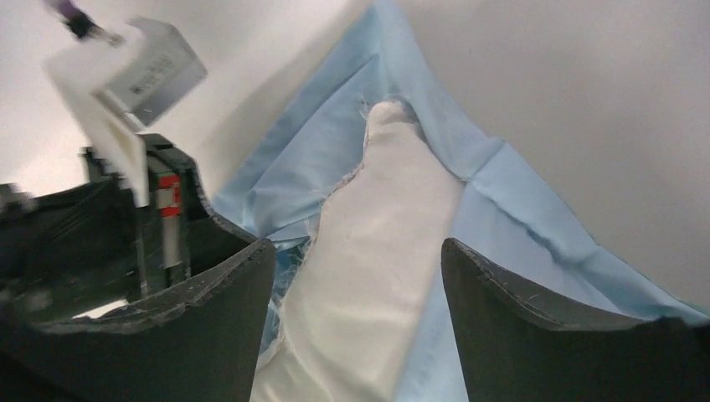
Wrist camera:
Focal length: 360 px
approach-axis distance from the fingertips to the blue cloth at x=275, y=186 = 0.118m
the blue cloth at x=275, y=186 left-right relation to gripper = left
